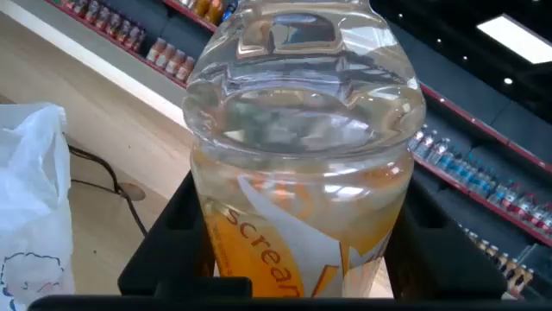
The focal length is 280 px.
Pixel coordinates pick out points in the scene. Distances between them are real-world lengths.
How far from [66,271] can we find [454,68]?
2104 mm

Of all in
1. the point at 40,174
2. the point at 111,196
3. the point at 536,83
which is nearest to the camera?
the point at 40,174

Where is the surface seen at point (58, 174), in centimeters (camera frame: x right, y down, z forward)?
(-19.6, 1.5, 25.1)

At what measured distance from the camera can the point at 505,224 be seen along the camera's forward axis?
196.4 centimetres

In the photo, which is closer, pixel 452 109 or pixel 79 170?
pixel 79 170

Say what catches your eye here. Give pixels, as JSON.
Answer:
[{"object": "bottle", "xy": [307, 173]}]

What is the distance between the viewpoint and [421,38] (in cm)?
173.9

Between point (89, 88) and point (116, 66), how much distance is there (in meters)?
0.122

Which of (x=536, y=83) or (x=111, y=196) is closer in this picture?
(x=111, y=196)

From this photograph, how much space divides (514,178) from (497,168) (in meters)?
0.140

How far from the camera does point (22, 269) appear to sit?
18.6 cm

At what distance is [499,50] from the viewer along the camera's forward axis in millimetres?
1666

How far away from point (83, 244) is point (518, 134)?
2333 millimetres

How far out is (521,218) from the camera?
1769mm

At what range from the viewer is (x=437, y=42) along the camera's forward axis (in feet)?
5.667

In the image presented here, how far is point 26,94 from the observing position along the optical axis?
1.451 ft

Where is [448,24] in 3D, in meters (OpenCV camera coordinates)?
(1.034, -0.804, 1.696)

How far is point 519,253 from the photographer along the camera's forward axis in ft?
6.581
